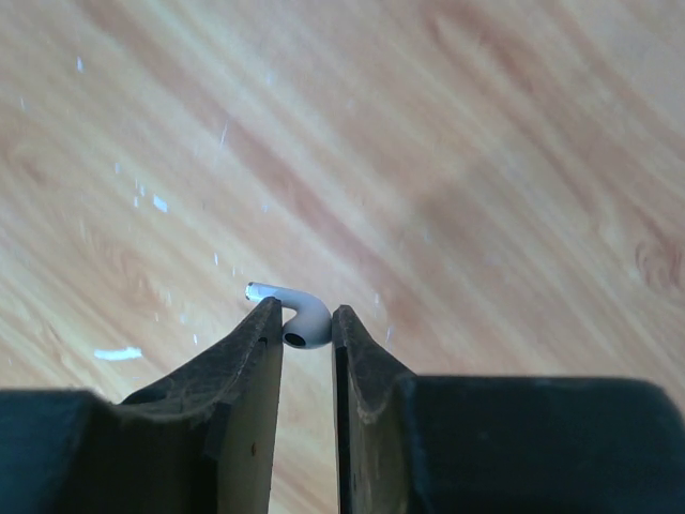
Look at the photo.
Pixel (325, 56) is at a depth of 0.182 meters.
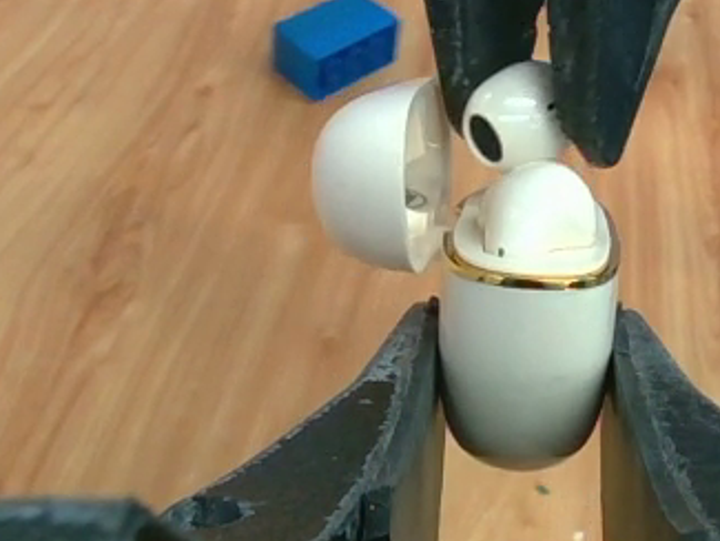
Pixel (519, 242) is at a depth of 0.111 meters.
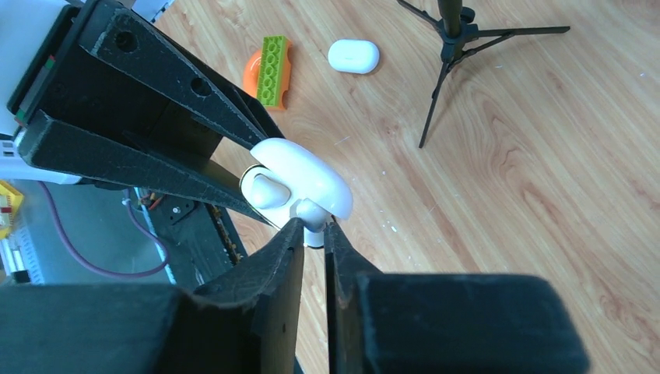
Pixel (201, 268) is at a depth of 0.530 meters.
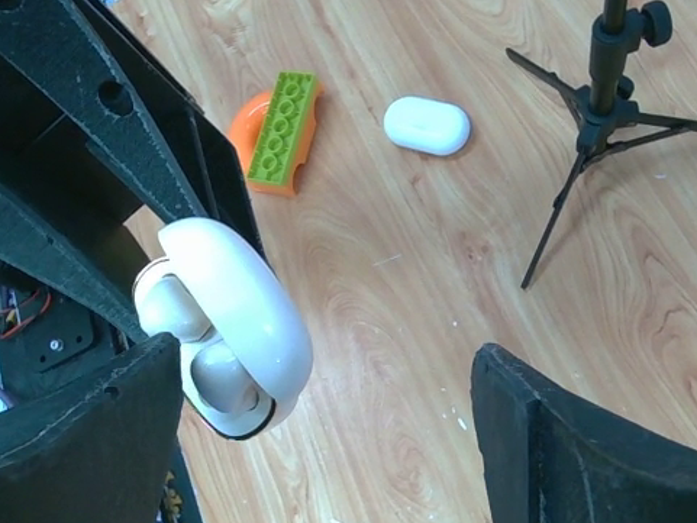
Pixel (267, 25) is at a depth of 0.572 meters.
